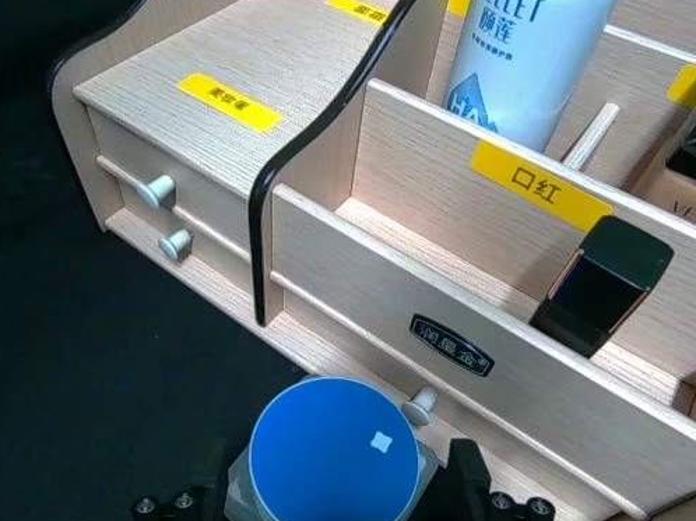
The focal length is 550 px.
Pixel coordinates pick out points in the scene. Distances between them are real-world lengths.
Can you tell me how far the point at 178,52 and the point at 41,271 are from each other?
0.128m

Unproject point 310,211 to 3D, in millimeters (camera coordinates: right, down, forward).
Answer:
(-13, -17, 188)

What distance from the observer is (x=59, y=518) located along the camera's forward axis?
0.645ft

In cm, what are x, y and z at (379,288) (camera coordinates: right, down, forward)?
(1.1, 1.0, 19.0)

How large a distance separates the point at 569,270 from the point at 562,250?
0.060 metres

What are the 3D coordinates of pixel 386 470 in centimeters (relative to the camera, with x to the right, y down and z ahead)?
(1.2, 6.4, 16.7)

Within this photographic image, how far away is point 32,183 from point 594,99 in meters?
0.290

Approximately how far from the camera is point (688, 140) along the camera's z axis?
183 millimetres

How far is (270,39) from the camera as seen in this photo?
0.875 ft

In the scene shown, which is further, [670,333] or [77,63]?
[77,63]

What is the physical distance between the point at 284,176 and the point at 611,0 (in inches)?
4.54

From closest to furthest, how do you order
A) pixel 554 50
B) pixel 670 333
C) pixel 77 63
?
1. pixel 554 50
2. pixel 670 333
3. pixel 77 63

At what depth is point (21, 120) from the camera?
0.338 m

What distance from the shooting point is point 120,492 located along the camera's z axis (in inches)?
8.07

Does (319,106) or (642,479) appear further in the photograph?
(319,106)

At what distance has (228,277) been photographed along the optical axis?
26.4 cm

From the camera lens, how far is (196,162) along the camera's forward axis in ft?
0.688

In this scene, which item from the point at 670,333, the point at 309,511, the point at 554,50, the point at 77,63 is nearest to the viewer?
the point at 309,511

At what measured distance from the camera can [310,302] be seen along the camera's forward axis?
221 millimetres

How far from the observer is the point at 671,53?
204mm

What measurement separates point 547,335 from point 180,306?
168 millimetres

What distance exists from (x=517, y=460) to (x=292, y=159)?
14.3 centimetres
